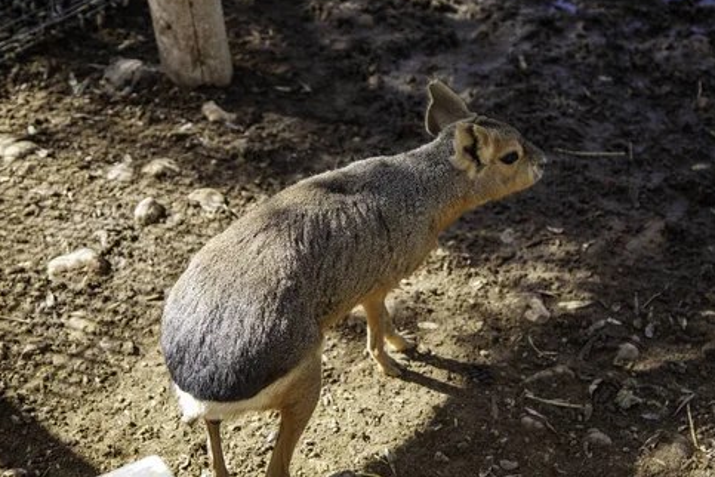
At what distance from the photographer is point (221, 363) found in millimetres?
2946

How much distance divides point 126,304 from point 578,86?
10.1 ft

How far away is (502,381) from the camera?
3948mm

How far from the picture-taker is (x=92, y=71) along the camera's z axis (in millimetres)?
5592

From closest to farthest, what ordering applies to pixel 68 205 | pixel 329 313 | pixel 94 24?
pixel 329 313 < pixel 68 205 < pixel 94 24

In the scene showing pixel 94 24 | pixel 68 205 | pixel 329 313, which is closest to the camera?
pixel 329 313

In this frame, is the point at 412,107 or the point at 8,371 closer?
the point at 8,371

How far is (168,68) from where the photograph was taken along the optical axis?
547 centimetres

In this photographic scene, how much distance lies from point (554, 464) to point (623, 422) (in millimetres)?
389

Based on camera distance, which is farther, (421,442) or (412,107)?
(412,107)

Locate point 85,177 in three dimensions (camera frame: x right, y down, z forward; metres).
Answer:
(-1.49, -0.34, 4.88)

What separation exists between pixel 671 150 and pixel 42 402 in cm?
362

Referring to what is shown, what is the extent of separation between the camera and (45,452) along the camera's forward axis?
3584 mm

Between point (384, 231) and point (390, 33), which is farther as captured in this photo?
point (390, 33)

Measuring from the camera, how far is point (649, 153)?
16.6 feet

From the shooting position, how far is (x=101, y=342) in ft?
13.2

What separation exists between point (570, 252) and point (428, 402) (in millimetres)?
1221

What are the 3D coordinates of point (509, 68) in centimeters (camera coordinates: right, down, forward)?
(98, -109, 566)

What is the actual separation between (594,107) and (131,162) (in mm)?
2782

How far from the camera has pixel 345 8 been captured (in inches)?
244

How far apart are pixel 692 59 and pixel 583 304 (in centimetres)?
233

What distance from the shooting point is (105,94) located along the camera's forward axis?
543 centimetres

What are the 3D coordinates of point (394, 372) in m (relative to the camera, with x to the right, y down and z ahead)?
(0.17, 0.61, 3.99)
